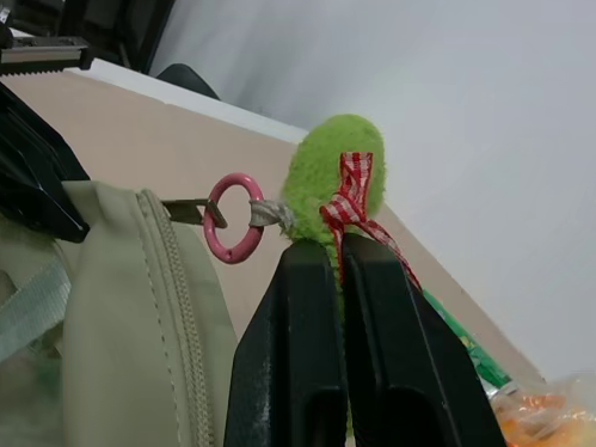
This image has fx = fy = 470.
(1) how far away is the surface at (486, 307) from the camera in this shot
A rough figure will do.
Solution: about 0.66m
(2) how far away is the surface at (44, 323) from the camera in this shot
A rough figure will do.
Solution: about 0.13m
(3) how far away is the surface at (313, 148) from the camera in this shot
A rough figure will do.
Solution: about 0.11m
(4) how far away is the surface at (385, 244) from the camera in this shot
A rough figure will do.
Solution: about 0.09m
